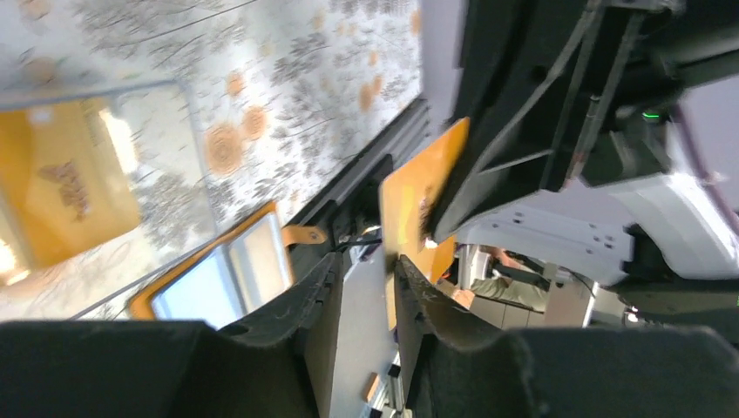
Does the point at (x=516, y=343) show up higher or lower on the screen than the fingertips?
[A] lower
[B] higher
[A]
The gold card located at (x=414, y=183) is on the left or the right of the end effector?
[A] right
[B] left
[A]
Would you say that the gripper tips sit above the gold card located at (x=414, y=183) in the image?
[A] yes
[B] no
[B]
